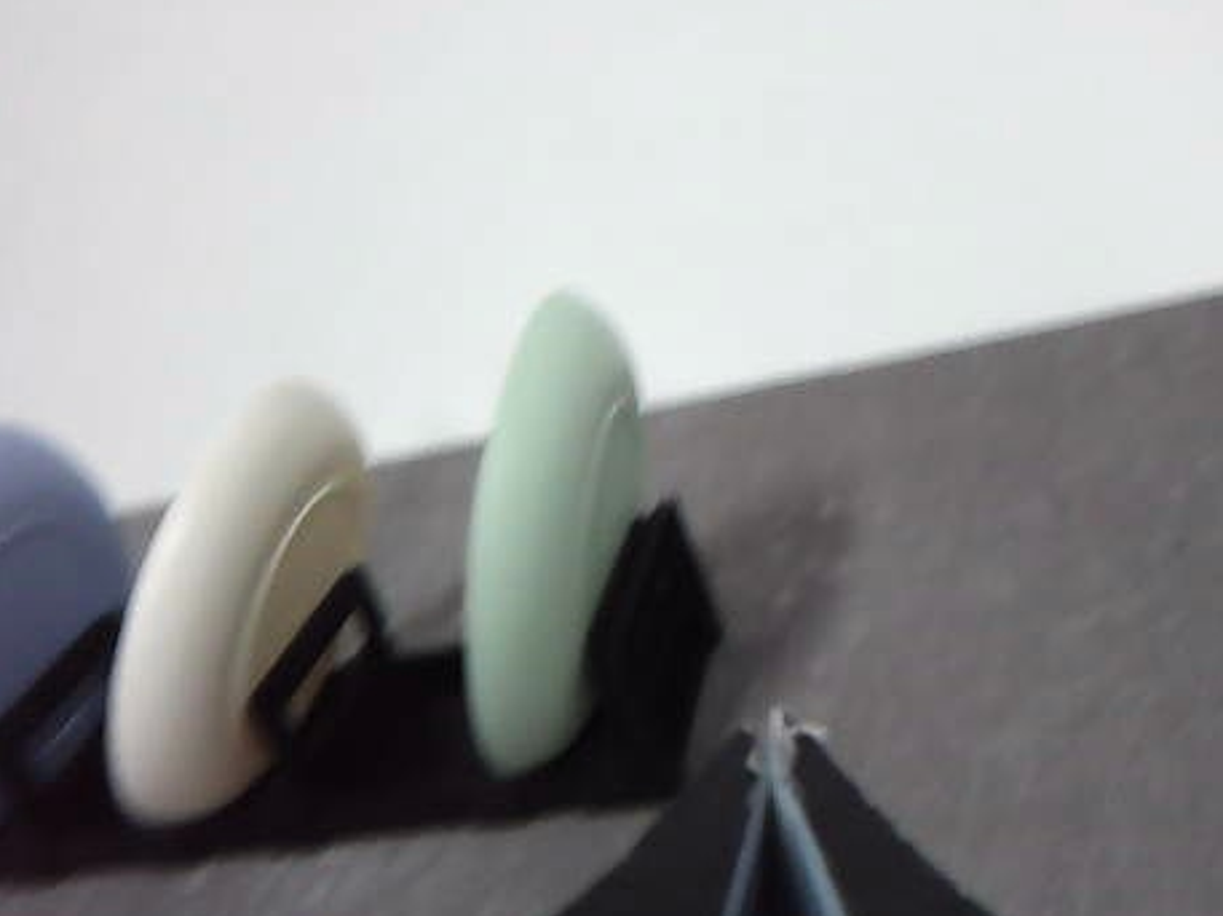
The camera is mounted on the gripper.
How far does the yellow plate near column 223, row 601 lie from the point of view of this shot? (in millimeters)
About 443 mm
